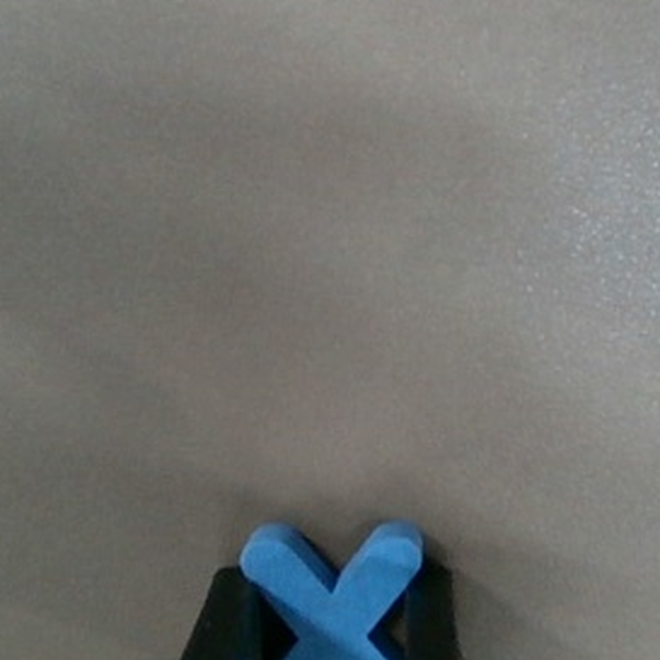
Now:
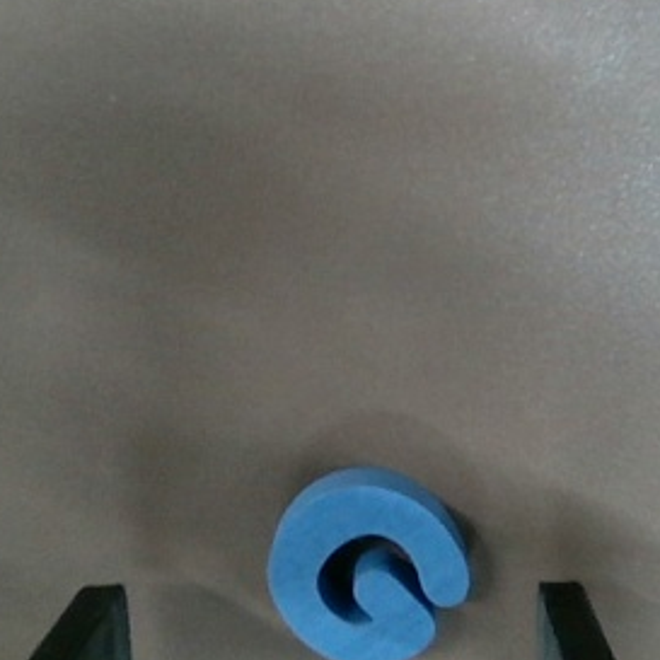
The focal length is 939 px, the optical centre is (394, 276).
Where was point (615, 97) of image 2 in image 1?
out of view
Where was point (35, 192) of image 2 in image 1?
out of view
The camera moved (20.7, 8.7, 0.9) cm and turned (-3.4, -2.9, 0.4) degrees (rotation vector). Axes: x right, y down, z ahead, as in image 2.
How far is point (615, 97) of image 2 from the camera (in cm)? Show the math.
In image 1: out of view, so can't triangulate
Estimated depth: about 13.7 cm
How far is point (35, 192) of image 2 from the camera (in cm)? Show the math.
In image 1: out of view, so can't triangulate
Estimated depth: about 14.4 cm
